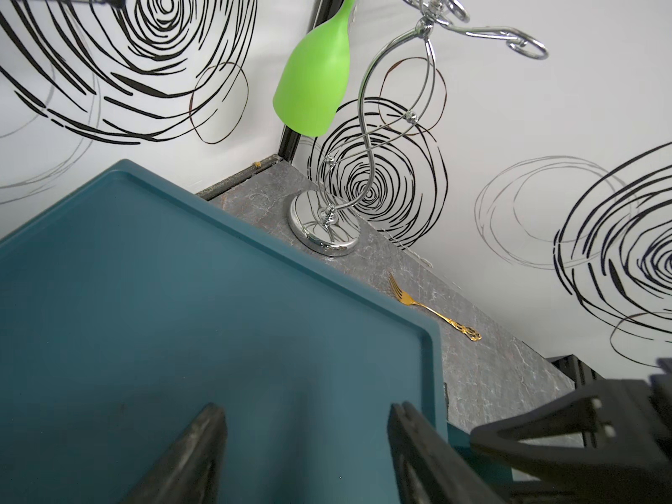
### Could you work out the distance between the surface at (x=389, y=16) and the surface at (x=639, y=152)? Answer in cm. Digits only.
41.3

### Could you work out the distance between the surface at (x=66, y=421) and the surface at (x=298, y=482)? Answer in cm. Digits only.
8.2

### Could you work out the distance between the surface at (x=230, y=261) and the surface at (x=497, y=101)? Answer in cm. Digits only.
51.2

### How far from the camera would you say the surface at (x=497, y=101) is? Answer in cm. Digits only.
48.0

### depth from camera for the surface at (x=298, y=482)
Answer in cm. Digits only.
10.1

### depth from camera for the surface at (x=639, y=152)
Answer in cm. Digits only.
44.2

### Is the surface at (x=230, y=261) at less than 5.6 centimetres from the camera? True or false?
False

